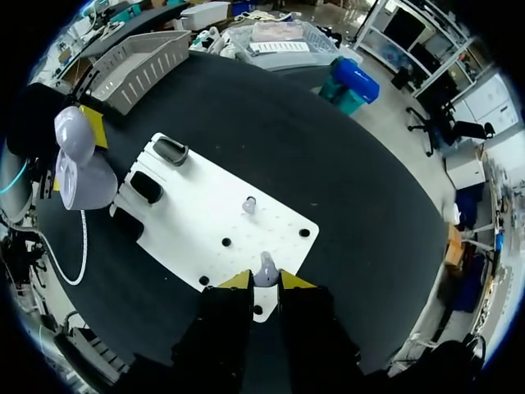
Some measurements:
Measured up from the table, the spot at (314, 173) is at 0.0 centimetres.
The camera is 23.1 centimetres above the table.
